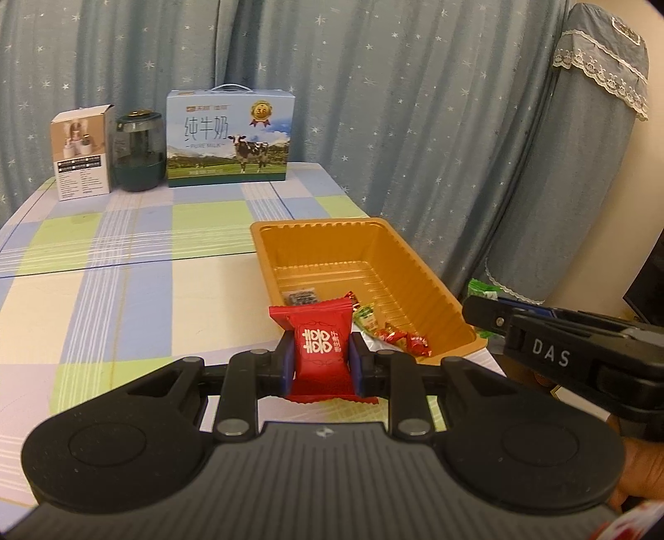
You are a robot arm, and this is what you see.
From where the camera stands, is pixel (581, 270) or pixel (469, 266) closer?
Pixel (581, 270)

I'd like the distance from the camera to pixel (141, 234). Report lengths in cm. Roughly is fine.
Approx. 46 cm

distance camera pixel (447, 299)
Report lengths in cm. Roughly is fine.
Approx. 36 cm

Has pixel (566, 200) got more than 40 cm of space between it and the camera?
Yes

